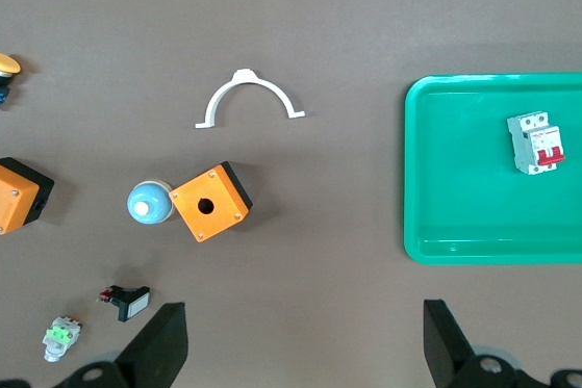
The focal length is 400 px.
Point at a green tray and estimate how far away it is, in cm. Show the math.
Pixel: (433, 223)
Edge pixels: (532, 73), (532, 263)
Size in the image = 263 − 73 = 190 px
Real size ≈ 26.3 cm
Distance = focal length × real size ÷ size in the image = 400 × 26.3 ÷ 190 = 55.4 cm
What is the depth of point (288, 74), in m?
0.555
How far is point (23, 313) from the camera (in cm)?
63.4
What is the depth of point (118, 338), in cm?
63.8
